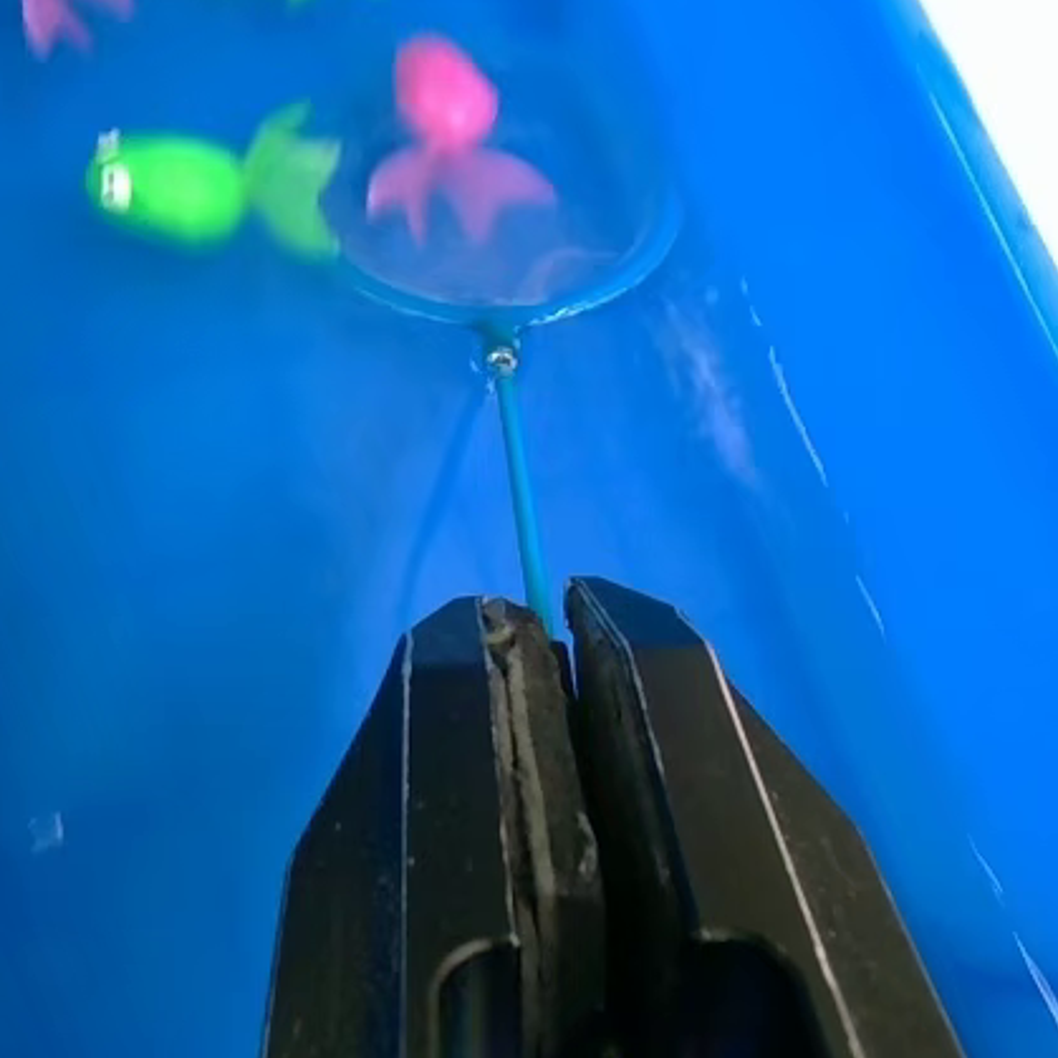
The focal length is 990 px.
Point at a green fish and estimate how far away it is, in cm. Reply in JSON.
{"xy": [183, 188], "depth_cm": 16.0}
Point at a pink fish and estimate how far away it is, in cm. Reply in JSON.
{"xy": [450, 132], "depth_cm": 17.1}
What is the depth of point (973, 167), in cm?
14.0
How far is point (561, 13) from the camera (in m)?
0.193
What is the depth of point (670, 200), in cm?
17.4
